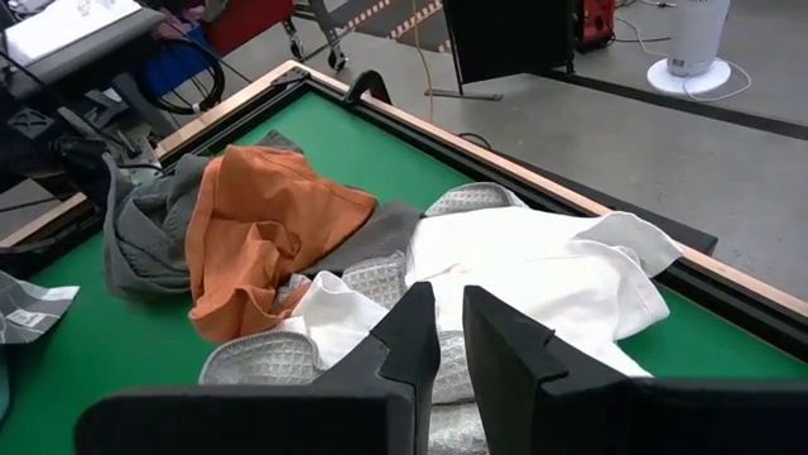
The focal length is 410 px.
Direction to move the gripper sideways, away from the rust orange towel at 275,215: right.
The gripper backs away from the dark grey towel at 380,239 by moving to the right.
